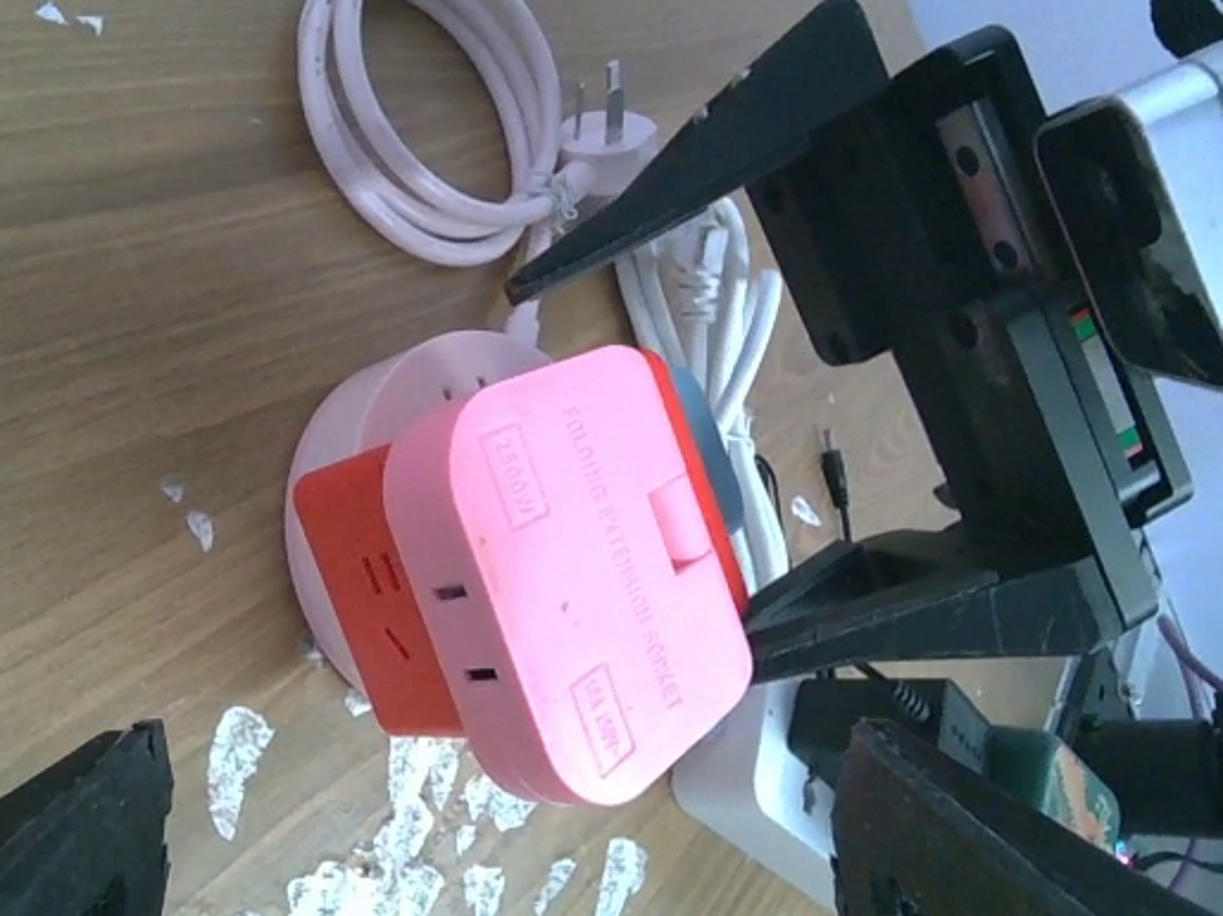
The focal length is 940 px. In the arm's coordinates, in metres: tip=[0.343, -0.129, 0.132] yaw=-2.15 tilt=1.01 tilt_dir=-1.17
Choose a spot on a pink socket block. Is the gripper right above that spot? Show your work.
Pink socket block: pixel (572, 588)
Spot straight below the gripper: (81, 782)
Error right in the image ≈ 0.032 m
Error up in the image ≈ 0.027 m
Image right, in the arm's axes = (cos(yaw), sin(yaw)) = (cos(-2.15), sin(-2.15)) = (-0.547, -0.837)
Image up, in the arm's axes = (-sin(yaw), cos(yaw)) = (0.837, -0.547)
Move = error right × image right + error up × image up = 0.032 × (-0.547, -0.837) + 0.027 × (0.837, -0.547) = (0.005, -0.042) m
Target = tip + move = (0.343, -0.129) + (0.005, -0.042) = (0.348, -0.171) m
Length of the move = √(0.005² + (-0.042)²) = 0.042 m
Lined up (within 0.02 m)? 0.042 ≥ 0.02, so no
